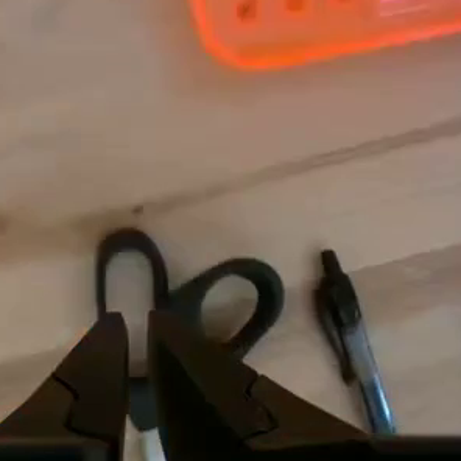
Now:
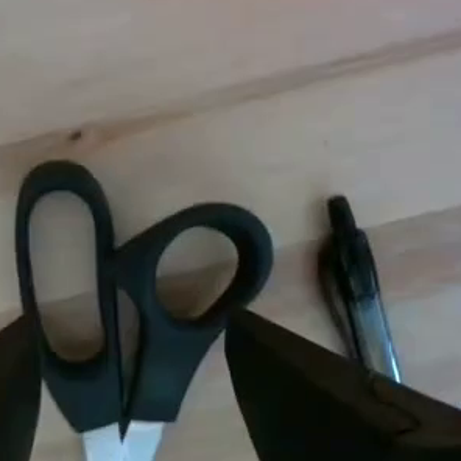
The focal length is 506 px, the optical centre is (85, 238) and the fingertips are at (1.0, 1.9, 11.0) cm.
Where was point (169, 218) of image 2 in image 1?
[210, 269]
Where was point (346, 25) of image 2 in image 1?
[332, 129]
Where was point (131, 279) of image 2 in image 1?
[184, 314]
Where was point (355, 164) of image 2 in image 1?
[340, 226]
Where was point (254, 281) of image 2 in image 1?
[270, 315]
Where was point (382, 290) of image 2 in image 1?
[363, 318]
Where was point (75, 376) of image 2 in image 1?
[138, 389]
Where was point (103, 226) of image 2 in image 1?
[160, 275]
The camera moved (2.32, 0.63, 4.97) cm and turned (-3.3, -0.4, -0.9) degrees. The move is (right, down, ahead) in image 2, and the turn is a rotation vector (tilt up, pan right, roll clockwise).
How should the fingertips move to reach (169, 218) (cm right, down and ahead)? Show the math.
Match in image 1: (210, 269)
Lens distortion: small
With the camera's turn undone = (210, 269) rotated by (3.3, 0.4, 0.9) degrees = (213, 242)
Shift in x = 213 - 169 = 44 px
Pixels from centre = 213 - 85 = 128 px
Depth = (focal length × move right - pixels from centre × move ahead) / shift = (506 × 2.32 - 128 × 4.97) / 44 = (1173.92 - 636.16) / 44 = 537.76 / 44 = 12.2 cm
Right of the camera = (x - centre x) × depth / focal length = (169 - 85) × 12.2 / 506 = 2.0 cm
Down from the camera = (y - centre y) × depth / focal length = (218 - 238) × 12.2 / 506 = -0.5 cm
Offset = (right, down, depth) - fingertips = (2.0, -0.5, 12.2) - (1.0, 1.9, 11.0) = (1.0, -2.4, 1.2) cm
Is that point where the fingertips would close? no
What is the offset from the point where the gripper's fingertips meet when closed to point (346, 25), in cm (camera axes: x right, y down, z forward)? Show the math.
Match in image 1: (332, 129)
Lens distortion: small
With the camera's turn undone = (332, 129) rotated by (3.3, 0.4, 0.9) degrees = (342, 102)
Shift in y = 102 - 25 = 77 px
Pixels from centre = 102 - 238 = -136 px
Depth = (focal length × move down - pixels from centre × move ahead) / shift = (506 × 0.63 - (-136) × 4.97) / 77 = (318.78 - (-675.92)) / 77 = 994.7 / 77 = 12.9 cm
Right of the camera = (x - centre x) × depth / focal length = (346 - 85) × 12.9 / 506 = 6.7 cm
Down from the camera = (y - centre y) × depth / focal length = (25 - 238) × 12.9 / 506 = -5.4 cm
Offset = (right, down, depth) - fingertips = (6.7, -5.4, 12.9) - (1.0, 1.9, 11.0) = (5.7, -7.3, 1.9) cm
Is that point where the fingertips would close? no
